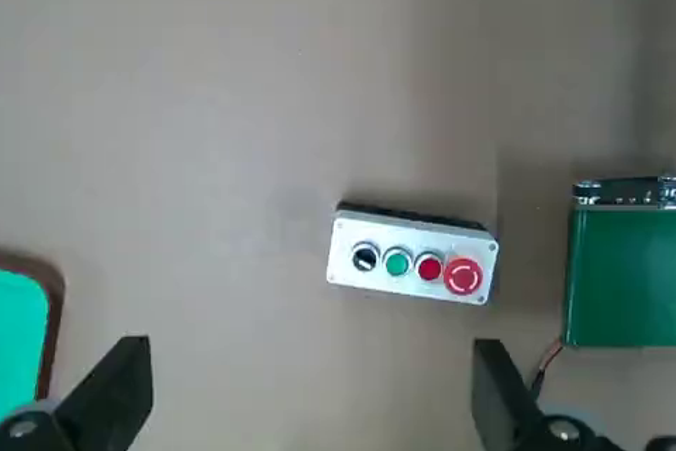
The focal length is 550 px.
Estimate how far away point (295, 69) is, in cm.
59.3
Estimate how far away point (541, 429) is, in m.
0.097
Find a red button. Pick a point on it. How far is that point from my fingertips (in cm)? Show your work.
Where the fingertips would meet: at (315, 347), depth ≈ 15.6 cm
Red button: at (462, 275), depth ≈ 54.4 cm
Ahead = object depth - fingertip depth = 54.4 - 15.6 = 38.8 cm
Right of the fingertips ≈ 12.6 cm
Down from the fingertips ≈ 5.4 cm
Distance = √(ahead² + right² + down²) = √(38.8² + 12.6² + 5.4²) = 41.2 cm
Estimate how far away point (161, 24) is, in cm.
58.4
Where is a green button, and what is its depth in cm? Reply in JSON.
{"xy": [396, 264], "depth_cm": 55.3}
